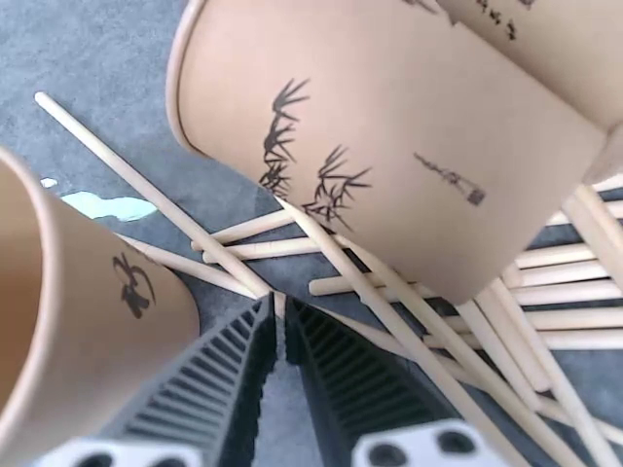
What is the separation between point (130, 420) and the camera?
3.18 inches

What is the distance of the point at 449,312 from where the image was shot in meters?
0.14

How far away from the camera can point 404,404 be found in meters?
0.08

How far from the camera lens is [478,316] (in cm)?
13.5

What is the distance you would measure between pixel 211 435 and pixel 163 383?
1.9 cm

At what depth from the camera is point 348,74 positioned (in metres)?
0.10

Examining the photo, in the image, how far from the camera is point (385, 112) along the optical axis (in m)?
0.10

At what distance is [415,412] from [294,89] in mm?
72

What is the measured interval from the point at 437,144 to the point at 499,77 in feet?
0.06

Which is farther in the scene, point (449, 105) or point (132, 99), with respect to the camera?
point (132, 99)

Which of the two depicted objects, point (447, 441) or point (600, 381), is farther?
point (600, 381)

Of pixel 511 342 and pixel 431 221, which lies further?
pixel 511 342

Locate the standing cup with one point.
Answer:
(69, 321)

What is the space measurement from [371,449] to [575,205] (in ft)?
0.34

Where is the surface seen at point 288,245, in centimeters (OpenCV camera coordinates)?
(-0.7, 0.4, 15.1)

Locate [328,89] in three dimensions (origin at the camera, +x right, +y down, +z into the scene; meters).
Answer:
(0.004, -0.032, 0.097)

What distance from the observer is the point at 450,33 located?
9.2 centimetres

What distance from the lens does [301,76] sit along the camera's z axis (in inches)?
3.84
